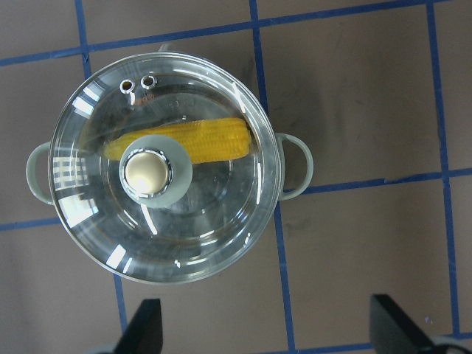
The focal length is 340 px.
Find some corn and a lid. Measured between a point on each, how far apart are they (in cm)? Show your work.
Corn: at (222, 139), depth: about 38.4 cm
Lid: at (164, 158), depth: about 29.4 cm
Gap in the image plane: about 5.1 cm
Depth gap = 38.4 - 29.4 = 9.0 cm
Total distance = sqrt(gap in the image plane^2 + depth gap^2) = sqrt(5.1^2 + 9.0^2) = 10.3 cm
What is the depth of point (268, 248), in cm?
49.1
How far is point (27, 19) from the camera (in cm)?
48.0
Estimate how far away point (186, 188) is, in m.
0.319
